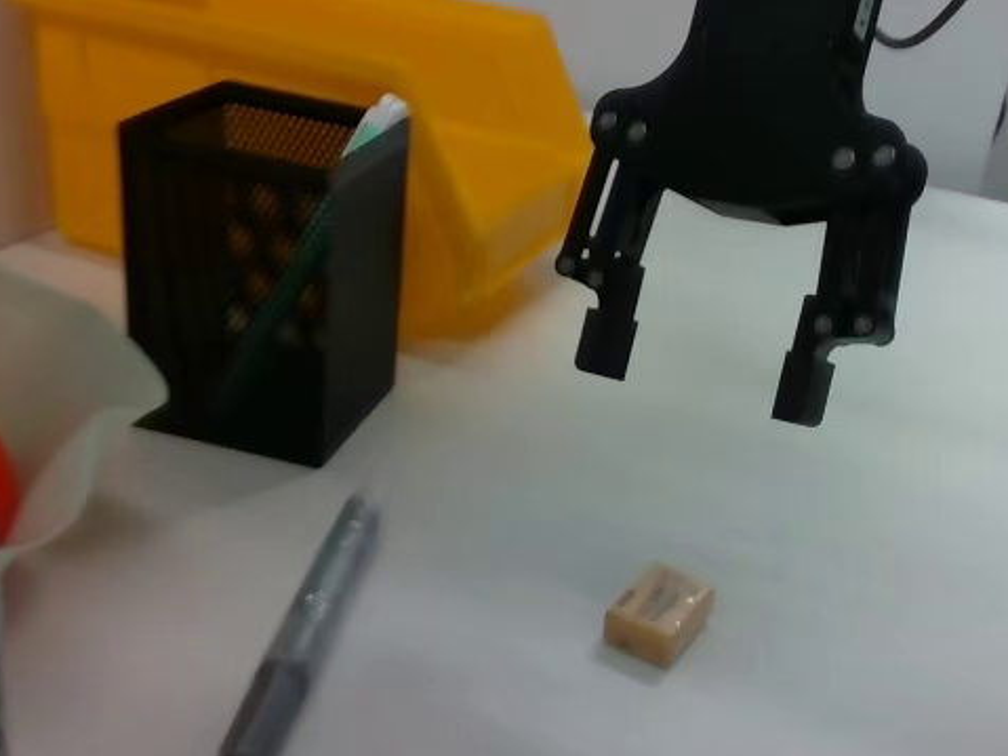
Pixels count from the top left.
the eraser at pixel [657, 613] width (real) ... 0.025 m.
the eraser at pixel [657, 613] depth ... 0.374 m.
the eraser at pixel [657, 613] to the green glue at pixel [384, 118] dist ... 0.194 m.
